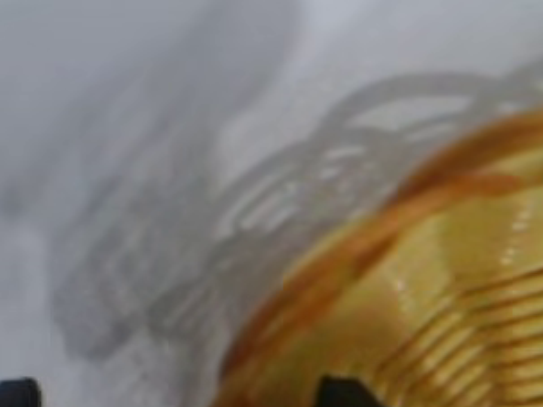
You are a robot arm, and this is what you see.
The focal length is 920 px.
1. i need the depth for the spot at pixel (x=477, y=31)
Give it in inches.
6.0 in
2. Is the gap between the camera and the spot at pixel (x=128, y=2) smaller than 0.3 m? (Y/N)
Y
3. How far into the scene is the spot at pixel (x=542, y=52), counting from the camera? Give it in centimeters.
15.4 cm
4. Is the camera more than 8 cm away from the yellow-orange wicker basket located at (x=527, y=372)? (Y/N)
Y
